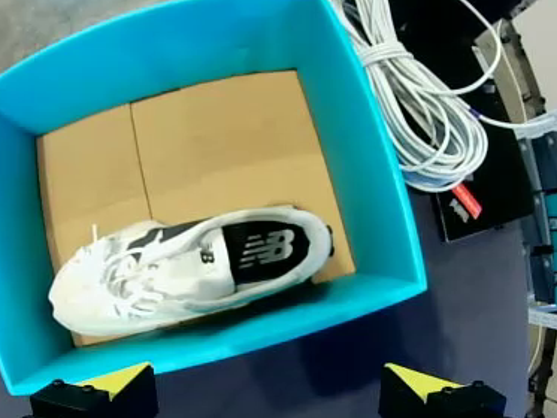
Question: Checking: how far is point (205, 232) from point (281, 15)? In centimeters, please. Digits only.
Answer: 23.0

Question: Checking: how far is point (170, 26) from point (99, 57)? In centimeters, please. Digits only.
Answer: 7.8

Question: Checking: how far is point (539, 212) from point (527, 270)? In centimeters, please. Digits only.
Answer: 29.0

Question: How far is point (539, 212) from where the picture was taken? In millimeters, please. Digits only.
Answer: 948

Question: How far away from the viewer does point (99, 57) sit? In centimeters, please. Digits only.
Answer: 25.3

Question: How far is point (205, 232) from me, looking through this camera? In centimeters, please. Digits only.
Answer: 24.7

